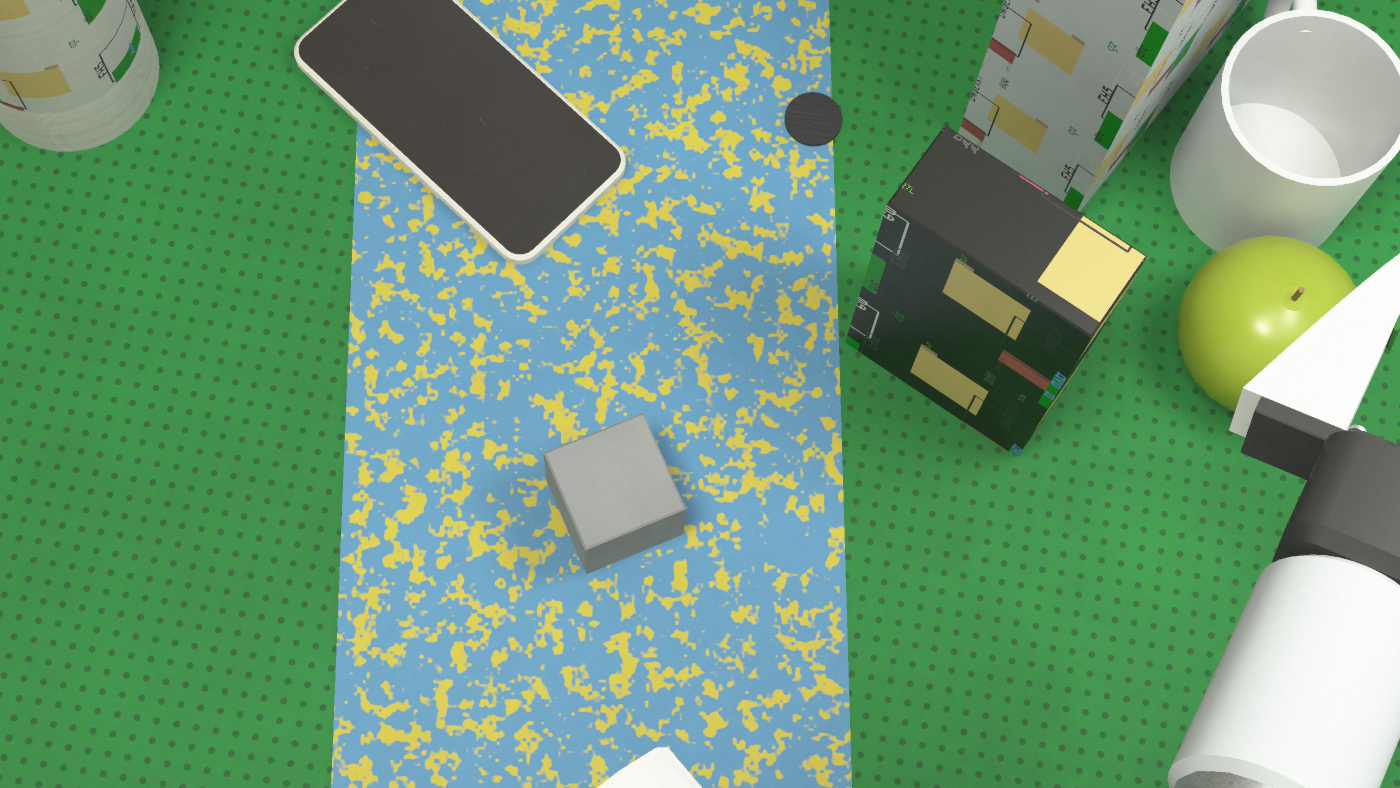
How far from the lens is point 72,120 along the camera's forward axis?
3.130 feet

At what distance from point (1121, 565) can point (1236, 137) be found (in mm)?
182

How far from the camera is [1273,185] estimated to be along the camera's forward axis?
91.2cm

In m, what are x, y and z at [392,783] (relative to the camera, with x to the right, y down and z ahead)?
(-0.123, 0.156, 0.905)

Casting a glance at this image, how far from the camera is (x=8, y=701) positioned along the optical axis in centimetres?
91.0

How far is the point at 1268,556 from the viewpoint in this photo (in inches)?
37.28

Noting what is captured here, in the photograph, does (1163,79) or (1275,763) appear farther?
(1163,79)

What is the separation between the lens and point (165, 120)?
988 millimetres

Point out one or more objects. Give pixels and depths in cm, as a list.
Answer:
- phone [464,117]: 98.4 cm
- box [986,290]: 82.9 cm

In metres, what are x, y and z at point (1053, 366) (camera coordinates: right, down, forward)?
(0.132, -0.010, 0.849)

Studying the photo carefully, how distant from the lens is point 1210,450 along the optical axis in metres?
0.960

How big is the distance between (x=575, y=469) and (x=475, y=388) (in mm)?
78

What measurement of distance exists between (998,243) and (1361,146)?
23.8 centimetres

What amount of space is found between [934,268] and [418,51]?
0.915 feet

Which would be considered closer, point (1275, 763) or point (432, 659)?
point (1275, 763)

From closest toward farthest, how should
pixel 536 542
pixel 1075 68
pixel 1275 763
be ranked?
pixel 1275 763 → pixel 1075 68 → pixel 536 542

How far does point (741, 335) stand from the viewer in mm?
967

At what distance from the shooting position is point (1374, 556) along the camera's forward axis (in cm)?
61.6
